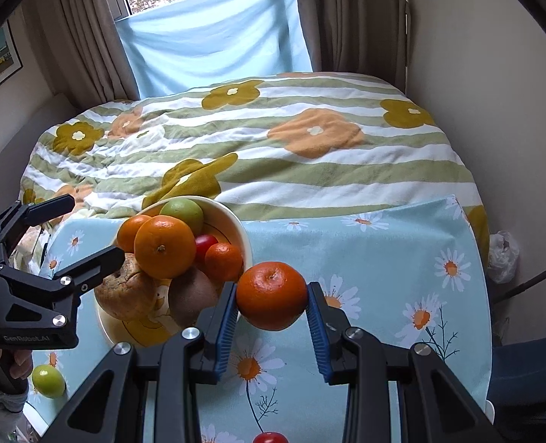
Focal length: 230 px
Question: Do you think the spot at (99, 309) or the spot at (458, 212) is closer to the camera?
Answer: The spot at (99, 309)

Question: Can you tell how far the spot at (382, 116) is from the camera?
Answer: 27.3 inches

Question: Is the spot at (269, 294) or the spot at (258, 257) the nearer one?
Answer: The spot at (269, 294)

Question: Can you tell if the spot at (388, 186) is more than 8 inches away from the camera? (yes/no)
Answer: Yes

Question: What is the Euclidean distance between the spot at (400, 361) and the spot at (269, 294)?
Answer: 2.5 inches

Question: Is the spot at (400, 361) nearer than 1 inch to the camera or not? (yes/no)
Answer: No

